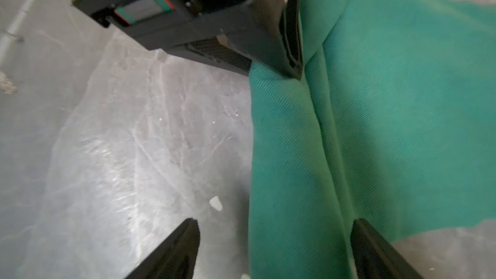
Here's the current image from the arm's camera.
**Question:** What planar move lines the claw up with the pants near x=411, y=122, no forward motion? Tell me briefly.
**Answer:** Adjust 11.8cm right and 0.9cm up.

**Question:** How far ahead of the fingertips, along the approach axis, is the pants near x=411, y=122? Tell me briefly.
**Answer:** 8.4cm or so.

